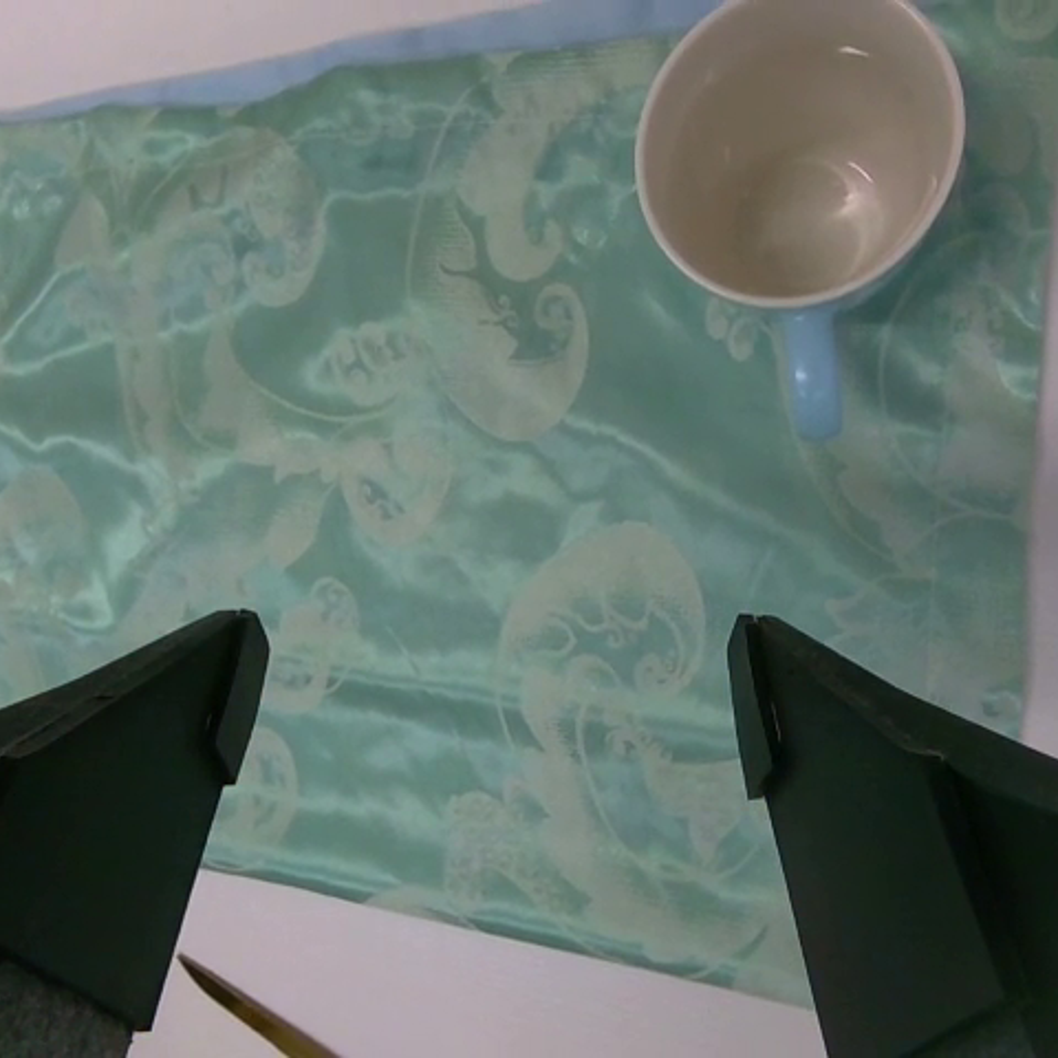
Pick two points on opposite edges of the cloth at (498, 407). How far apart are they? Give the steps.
Physical span ≈ 37.1 cm
Opposite edges: (475, 59), (534, 939)
Apparent span = √((534 − 475)² + (939 − 59)²) = 882 px
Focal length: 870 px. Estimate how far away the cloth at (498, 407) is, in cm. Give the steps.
Distance from the camera = focal length × physical span ÷ apparent span = 870 × 37.1 ÷ 882 = 36.6 cm
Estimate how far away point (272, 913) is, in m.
0.438
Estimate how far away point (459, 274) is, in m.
0.360
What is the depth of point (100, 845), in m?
0.100
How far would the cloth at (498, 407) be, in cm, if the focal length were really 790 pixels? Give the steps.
Distance from the camera = focal length × physical span ÷ apparent span = 790 × 37.1 ÷ 882 = 33.2 cm
